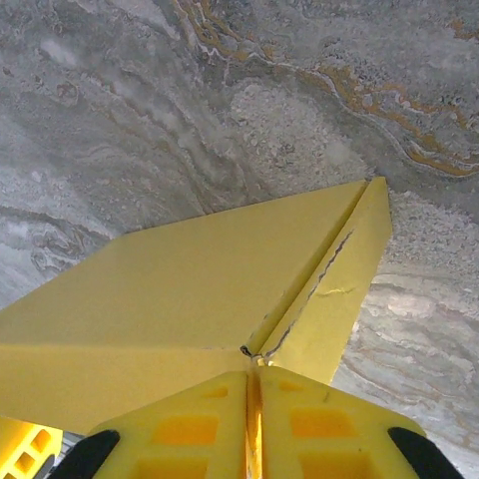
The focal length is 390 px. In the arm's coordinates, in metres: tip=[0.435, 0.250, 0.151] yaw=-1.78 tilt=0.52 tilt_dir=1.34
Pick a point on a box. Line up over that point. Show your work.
Box: pixel (179, 289)
Spot straight below the gripper: (287, 341)
Gap right in the picture ≈ -0.054 m
Gap up in the picture ≈ -0.008 m (as if seen from straight overhead; perspective puts the point's pixel above the landing spot)
Picture right, in the arm's axes = (cos(yaw), sin(yaw)) = (cos(-1.78), sin(-1.78)) = (-0.208, -0.978)
Picture up, in the arm's axes = (-sin(yaw), cos(yaw)) = (0.978, -0.208)
Move = gap right * picture right + gap up * picture up = -0.054 * (-0.208, -0.978) + (-0.008) * (0.978, -0.208) = (0.003, 0.054) m
Target = tip + move = (0.435, 0.250) + (0.003, 0.054) = (0.438, 0.304) m
Length of the move = sqrt(0.003^2 + 0.054^2) = 0.054 m
Already lined up (within 0.02 m)? 0.054 >= 0.02, so no
